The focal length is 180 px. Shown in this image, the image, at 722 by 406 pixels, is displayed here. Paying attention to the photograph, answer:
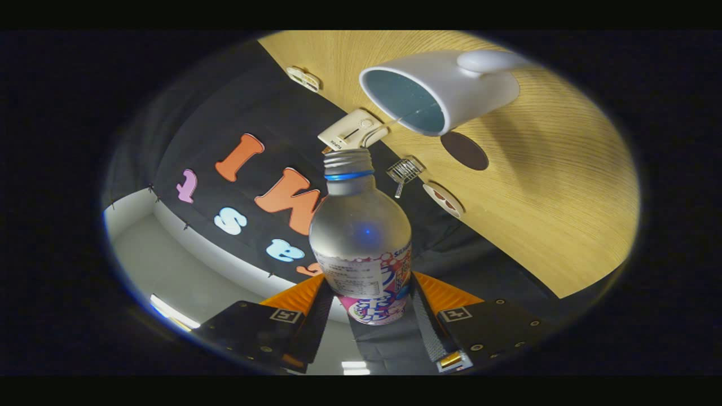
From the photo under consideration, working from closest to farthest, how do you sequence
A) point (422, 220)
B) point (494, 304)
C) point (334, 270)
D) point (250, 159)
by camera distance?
point (494, 304) < point (334, 270) < point (250, 159) < point (422, 220)

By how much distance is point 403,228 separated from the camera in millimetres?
104

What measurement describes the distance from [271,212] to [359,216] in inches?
36.58

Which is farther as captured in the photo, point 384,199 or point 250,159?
point 250,159

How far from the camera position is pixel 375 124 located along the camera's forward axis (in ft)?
1.337

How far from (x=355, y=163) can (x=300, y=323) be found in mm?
100

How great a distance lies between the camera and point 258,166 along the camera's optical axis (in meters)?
0.743

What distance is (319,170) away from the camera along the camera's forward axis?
0.820m

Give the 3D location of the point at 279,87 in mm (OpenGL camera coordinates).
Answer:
(-376, 620, -564)

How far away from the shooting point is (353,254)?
94 millimetres

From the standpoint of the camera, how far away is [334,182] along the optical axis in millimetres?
101

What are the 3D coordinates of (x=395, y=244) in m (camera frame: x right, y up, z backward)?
(0.017, -0.021, -0.099)

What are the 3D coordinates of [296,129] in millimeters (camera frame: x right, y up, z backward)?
(-300, 405, -695)

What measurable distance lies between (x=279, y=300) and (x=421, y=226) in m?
1.120

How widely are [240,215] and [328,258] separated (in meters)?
1.004

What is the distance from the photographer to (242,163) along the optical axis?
28.10 inches

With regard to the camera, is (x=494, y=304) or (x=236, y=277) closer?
(x=494, y=304)

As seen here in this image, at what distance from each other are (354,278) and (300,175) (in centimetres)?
80.6

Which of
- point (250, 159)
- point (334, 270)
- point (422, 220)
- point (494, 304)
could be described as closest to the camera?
point (494, 304)

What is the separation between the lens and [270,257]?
1048 mm

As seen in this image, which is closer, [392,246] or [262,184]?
[392,246]

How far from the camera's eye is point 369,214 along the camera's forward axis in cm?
9.7

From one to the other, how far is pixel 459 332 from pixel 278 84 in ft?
3.144
